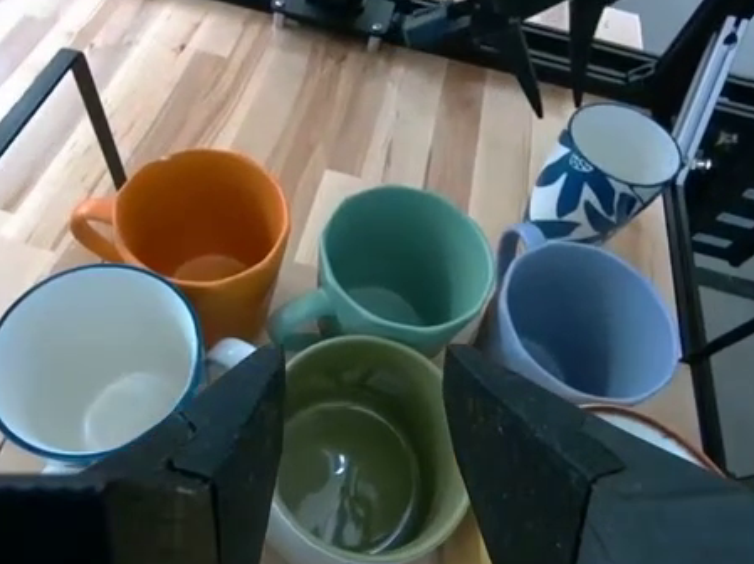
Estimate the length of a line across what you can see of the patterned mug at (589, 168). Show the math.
Real size ≈ 7.8 cm
Edge pixels: (558, 141), (638, 212)
Size in pixels = √((638 − 558)² + (212 − 141)²) = 107 px
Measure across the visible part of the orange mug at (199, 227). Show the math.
Real size ≈ 9.3 cm
Edge pixels: (133, 175), (272, 286)
Size in pixels = √((272 − 133)² + (286 − 175)²) = 178 px
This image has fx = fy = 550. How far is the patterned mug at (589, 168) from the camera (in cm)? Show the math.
Depth = focal length × real size / size in pixels = 550 × 7.8 / 107 = 40.1 cm
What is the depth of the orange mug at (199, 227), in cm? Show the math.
Depth = focal length × real size / size in pixels = 550 × 9.3 / 178 = 28.7 cm
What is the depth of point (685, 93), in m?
0.549
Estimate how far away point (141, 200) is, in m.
0.287
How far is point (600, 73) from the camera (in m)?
0.592
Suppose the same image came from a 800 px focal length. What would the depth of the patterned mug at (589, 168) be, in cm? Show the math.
Depth = focal length × real size / size in pixels = 800 × 7.8 / 107 = 58.3 cm
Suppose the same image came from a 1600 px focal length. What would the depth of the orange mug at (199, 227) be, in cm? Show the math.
Depth = focal length × real size / size in pixels = 1600 × 9.3 / 178 = 83.6 cm
